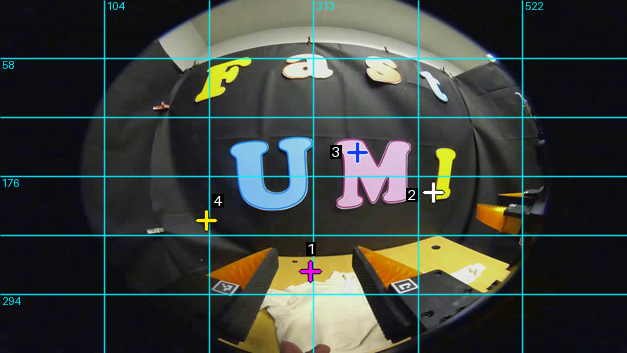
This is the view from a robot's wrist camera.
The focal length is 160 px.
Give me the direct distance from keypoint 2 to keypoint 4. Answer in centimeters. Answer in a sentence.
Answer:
The distance of keypoint 2 from keypoint 4 is about 114.4 cm.
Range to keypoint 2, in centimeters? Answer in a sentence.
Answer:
Relative to the camera, keypoint 2 sits at a depth of 62.6 cm.
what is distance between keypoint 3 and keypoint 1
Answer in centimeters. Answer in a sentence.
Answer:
Keypoint 1 lies at a distance from keypoint 3 of about 60.9 cm.
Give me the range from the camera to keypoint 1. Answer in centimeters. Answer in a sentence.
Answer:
The distance from the camera to keypoint 1 is 57.6 cm.
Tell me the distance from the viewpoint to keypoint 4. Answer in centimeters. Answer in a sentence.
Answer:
The range from the camera to keypoint 4 is 61.2 cm.
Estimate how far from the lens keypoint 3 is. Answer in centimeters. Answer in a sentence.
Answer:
Keypoint 3 is at a depth of 60.0 cm.
